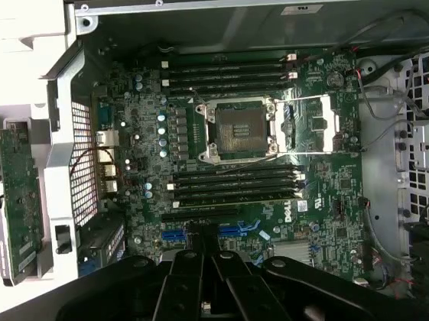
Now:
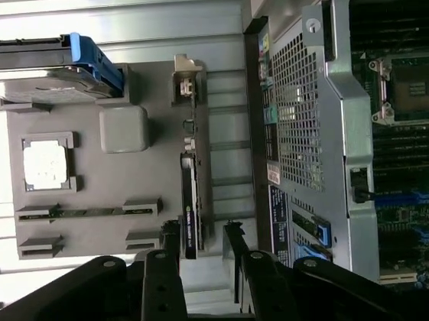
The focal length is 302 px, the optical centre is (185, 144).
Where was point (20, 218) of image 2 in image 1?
out of view
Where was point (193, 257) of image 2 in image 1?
[10, 284]
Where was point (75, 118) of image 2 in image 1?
out of view
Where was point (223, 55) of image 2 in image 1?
hidden
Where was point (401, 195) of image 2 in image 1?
[228, 227]
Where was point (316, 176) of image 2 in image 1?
hidden
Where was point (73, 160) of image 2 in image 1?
out of view
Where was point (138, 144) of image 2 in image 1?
out of view
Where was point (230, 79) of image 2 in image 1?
hidden
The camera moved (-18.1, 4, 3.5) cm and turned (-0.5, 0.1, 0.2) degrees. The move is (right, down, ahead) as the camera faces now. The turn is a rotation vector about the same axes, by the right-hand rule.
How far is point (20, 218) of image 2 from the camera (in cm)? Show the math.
In image 1: out of view, so can't triangulate
Estimated depth ~ 30.4 cm
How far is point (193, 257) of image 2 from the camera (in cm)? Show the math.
In image 1: (10, 284)
Lens distortion: small
With the camera's turn undone = (10, 284) rotated by (0.5, -0.1, -0.2) degrees = (10, 282)
Shift in x = 10 - 193 = -183 px
Pixels from centre = 10 - 185 = -175 px
Depth = (focal length * move right - pixels from centre * move ahead) / shift = (302 * (-18.1) - (-175) * 3.5) / (-183) = (-5466.2 - (-612.5)) / (-183) = -4853.7 / (-183) = 26.5 cm
